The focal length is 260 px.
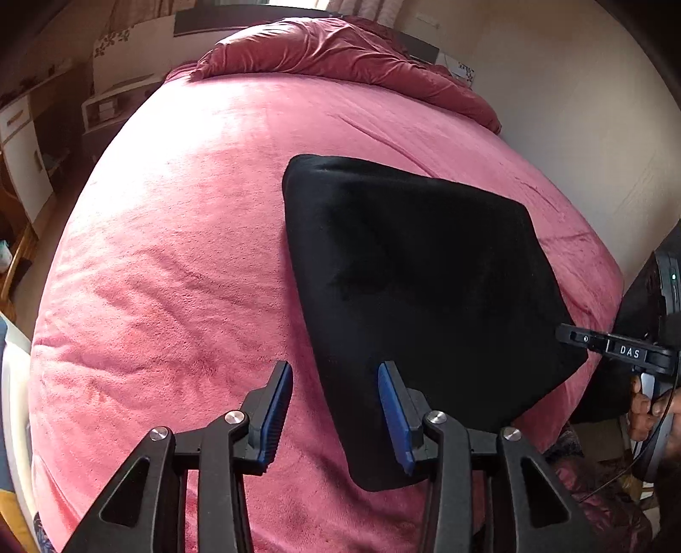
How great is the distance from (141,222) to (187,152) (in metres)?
0.149

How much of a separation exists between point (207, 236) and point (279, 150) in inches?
7.16

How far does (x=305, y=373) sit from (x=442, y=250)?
132 mm

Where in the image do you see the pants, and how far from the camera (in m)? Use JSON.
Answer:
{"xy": [421, 289], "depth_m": 0.168}

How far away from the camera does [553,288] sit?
0.207 meters

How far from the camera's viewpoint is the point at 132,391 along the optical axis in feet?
0.409

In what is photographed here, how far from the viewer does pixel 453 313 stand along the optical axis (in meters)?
0.166

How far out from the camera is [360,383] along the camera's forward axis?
5.00 inches

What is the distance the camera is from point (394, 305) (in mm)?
156

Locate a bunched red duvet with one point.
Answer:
(340, 55)

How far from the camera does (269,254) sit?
0.209 meters

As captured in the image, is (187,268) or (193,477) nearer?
(193,477)

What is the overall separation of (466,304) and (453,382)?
0.205ft

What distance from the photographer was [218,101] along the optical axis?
1.382ft

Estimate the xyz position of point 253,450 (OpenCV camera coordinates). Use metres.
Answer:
(-0.024, 0.045, 0.064)

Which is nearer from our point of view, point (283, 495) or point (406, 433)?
point (406, 433)

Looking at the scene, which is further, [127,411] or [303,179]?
[303,179]

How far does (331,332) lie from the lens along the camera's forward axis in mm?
142

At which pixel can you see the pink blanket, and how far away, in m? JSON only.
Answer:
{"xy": [170, 264], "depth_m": 0.184}

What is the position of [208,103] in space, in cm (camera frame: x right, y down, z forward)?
(-28.0, -42.9, 41.1)
